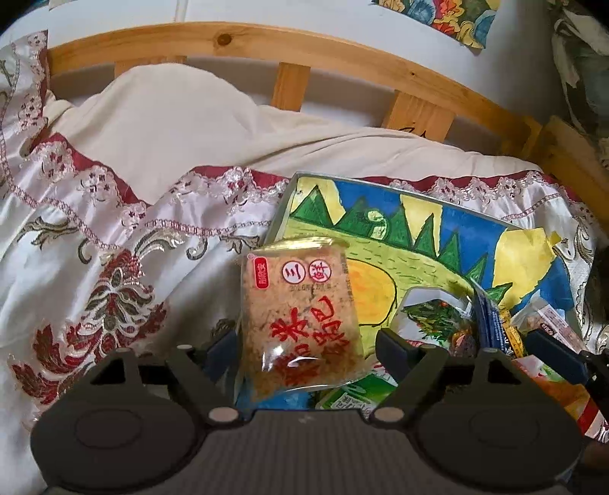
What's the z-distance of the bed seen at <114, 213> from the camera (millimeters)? 242
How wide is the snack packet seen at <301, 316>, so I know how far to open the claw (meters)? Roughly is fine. 0.08
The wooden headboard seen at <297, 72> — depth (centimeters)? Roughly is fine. 34
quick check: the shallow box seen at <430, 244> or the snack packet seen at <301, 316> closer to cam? snack packet
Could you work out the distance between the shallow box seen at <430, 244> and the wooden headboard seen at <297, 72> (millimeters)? 298
